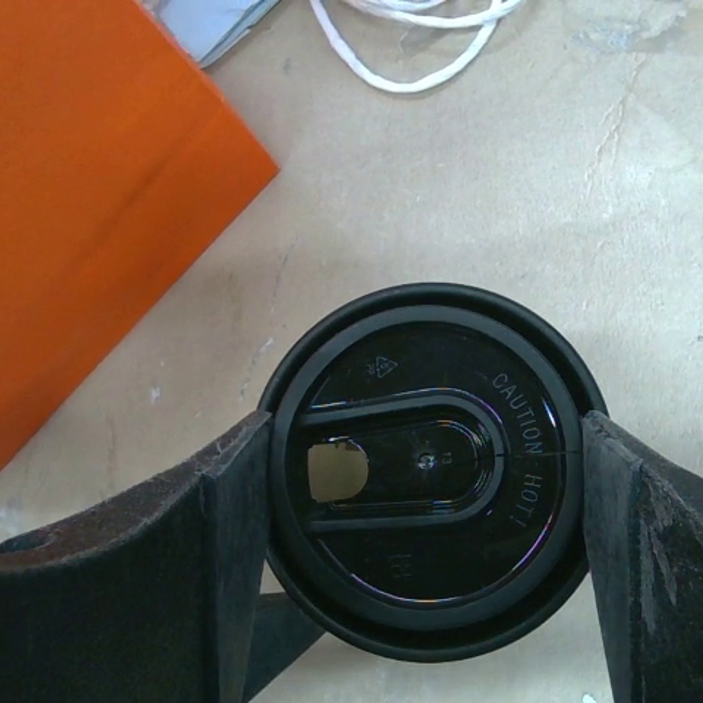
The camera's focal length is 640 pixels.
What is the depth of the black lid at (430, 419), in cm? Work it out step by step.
Physical size ≈ 8.4 cm
Opposite edges: (404, 658), (446, 285)
Size in pixels = √((446 − 404)² + (658 − 285)²) = 375 px
Depth = focal length × physical size / size in pixels = 640 × 8.4 / 375 = 14.3 cm
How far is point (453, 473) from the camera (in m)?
0.142
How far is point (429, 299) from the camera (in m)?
0.153
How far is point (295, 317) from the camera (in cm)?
26.7
